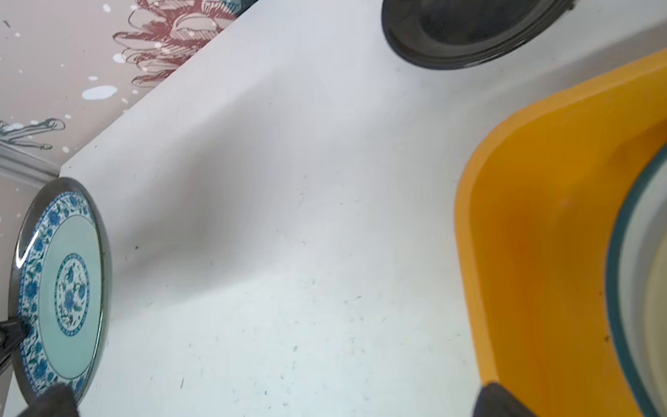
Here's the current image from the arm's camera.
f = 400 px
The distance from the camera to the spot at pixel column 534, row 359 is 214 millimeters.
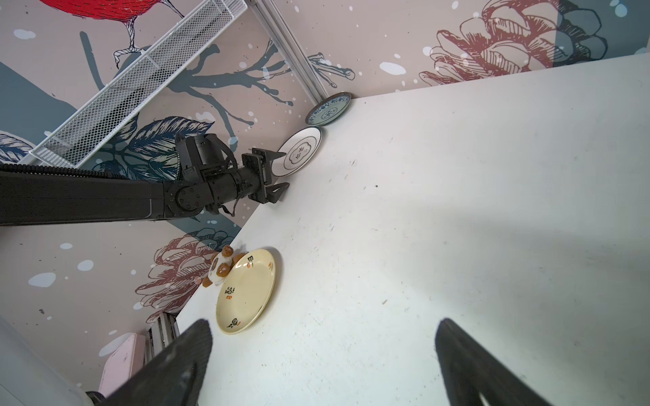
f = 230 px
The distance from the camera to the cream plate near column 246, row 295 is 443 millimeters.
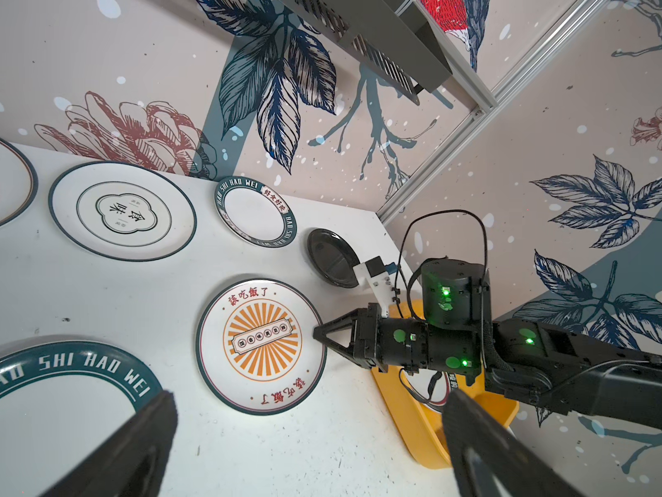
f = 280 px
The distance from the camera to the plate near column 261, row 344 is 400 millimeters.
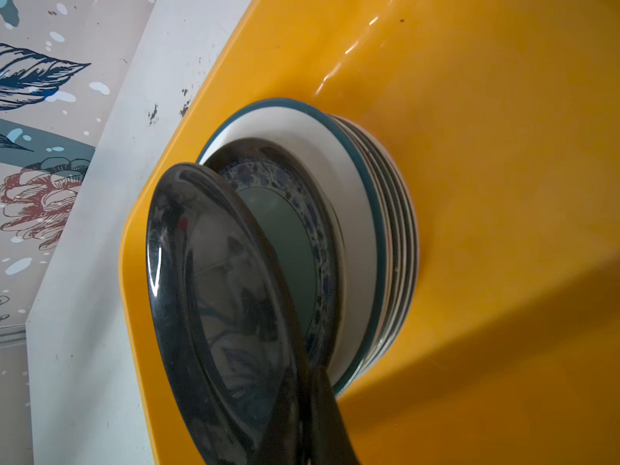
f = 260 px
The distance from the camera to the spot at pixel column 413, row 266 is 133 millimeters.
